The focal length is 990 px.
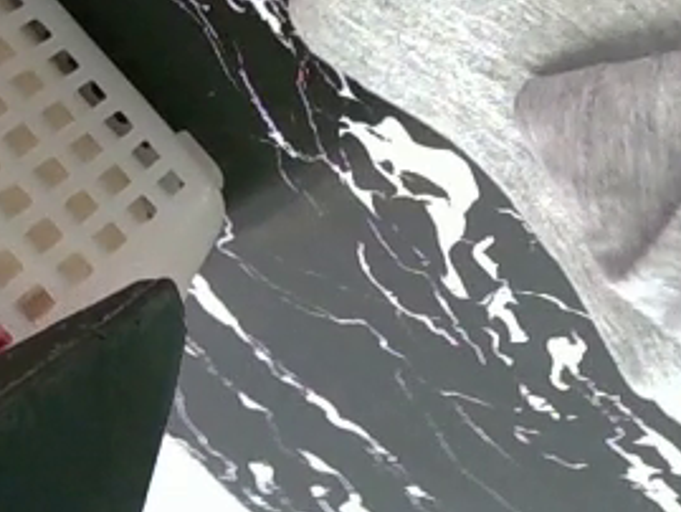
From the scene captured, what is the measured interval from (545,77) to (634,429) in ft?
0.391

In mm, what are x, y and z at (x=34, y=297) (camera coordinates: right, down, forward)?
(-67, 9, 230)

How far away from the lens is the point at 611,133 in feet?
0.570

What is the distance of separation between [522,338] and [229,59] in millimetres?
107

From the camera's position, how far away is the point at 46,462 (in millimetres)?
110

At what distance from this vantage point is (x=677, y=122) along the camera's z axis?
0.166 meters

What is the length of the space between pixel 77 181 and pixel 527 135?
0.118 m

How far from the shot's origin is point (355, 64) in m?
0.208

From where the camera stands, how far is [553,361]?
0.263 meters

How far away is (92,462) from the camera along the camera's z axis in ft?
0.401

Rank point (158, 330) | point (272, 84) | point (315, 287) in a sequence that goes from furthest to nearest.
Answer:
1. point (315, 287)
2. point (272, 84)
3. point (158, 330)

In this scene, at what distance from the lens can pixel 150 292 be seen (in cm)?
14.4

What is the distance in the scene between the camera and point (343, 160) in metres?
0.260

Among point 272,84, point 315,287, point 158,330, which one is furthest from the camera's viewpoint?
point 315,287

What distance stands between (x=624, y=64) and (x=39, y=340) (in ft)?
0.360

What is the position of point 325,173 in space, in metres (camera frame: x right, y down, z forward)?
(-0.003, -0.022, 0.268)

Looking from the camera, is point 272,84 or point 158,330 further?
point 272,84

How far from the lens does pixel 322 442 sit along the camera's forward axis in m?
0.368

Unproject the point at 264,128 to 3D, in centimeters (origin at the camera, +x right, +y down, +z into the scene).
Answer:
(-2.0, -3.5, 27.1)

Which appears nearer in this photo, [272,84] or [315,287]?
[272,84]

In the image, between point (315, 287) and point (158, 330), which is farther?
point (315, 287)

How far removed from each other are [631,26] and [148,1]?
142 mm

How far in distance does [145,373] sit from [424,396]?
0.594 ft
